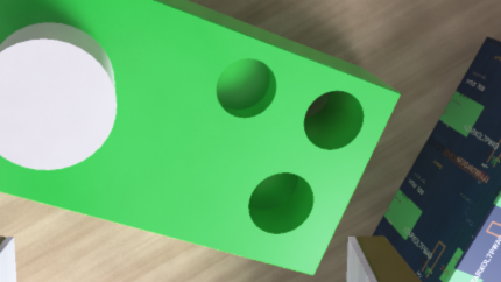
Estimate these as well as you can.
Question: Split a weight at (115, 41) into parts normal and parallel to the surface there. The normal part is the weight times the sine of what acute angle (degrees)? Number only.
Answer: 90

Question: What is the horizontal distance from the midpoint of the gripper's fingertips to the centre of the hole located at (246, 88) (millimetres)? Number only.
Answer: 37

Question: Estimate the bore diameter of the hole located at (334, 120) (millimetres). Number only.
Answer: 23

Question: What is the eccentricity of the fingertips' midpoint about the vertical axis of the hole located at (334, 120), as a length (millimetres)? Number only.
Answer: 67

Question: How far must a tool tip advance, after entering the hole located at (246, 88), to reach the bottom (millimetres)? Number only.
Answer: 10

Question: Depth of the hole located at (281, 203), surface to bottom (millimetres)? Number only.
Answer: 20

